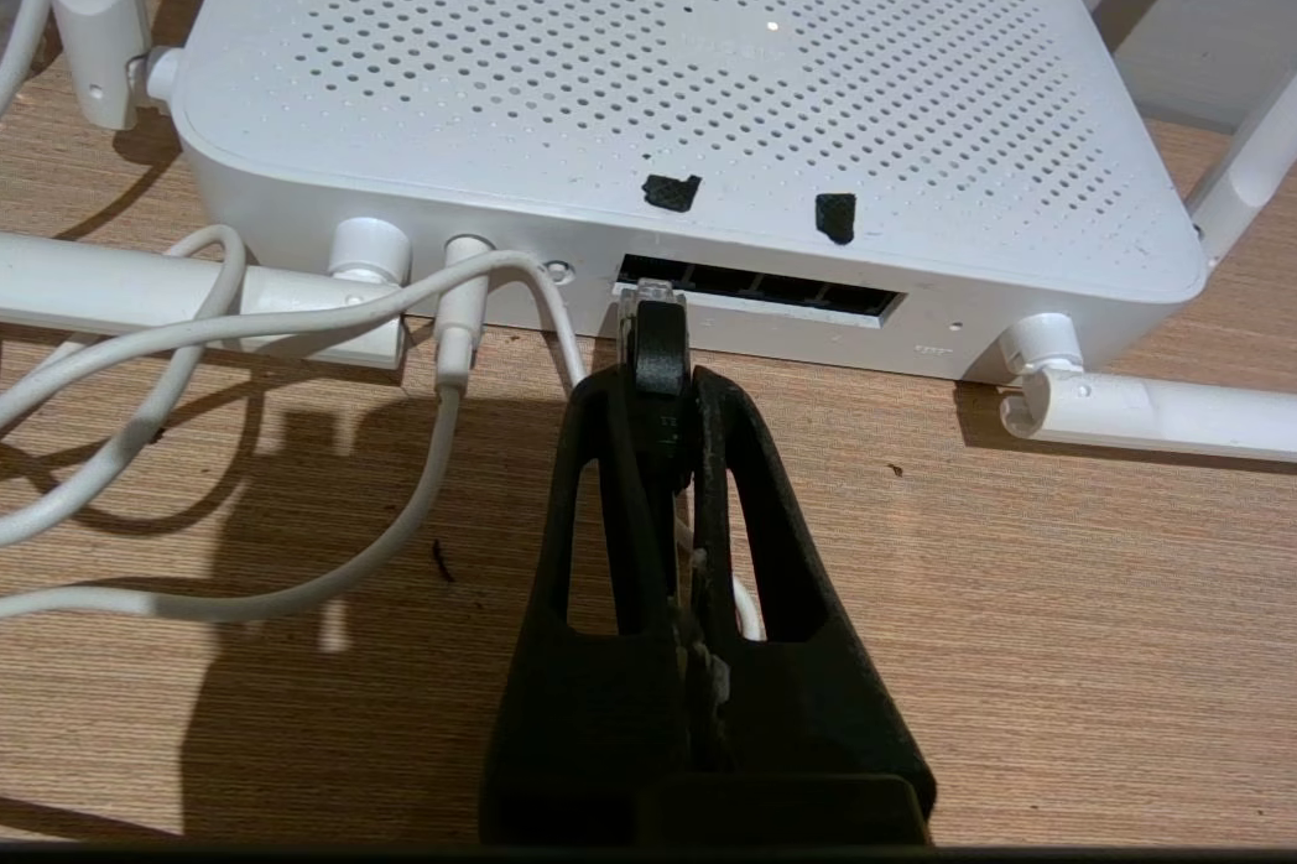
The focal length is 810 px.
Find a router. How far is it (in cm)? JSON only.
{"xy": [660, 98], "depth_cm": 15.9}
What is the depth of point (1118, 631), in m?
0.158
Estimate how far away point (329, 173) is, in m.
0.140
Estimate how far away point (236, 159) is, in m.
0.138
